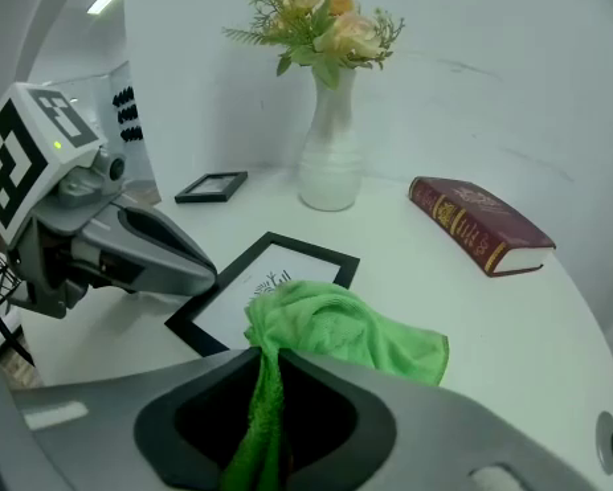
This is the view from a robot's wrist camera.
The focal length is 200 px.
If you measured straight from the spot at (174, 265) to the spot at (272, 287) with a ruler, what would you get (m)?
0.085 m
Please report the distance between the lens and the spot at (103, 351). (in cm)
10.2 cm
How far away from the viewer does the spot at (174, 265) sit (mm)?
117 mm
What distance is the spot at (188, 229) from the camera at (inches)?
10.3 in
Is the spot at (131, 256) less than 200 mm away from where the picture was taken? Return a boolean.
True
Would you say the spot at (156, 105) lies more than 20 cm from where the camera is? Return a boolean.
True
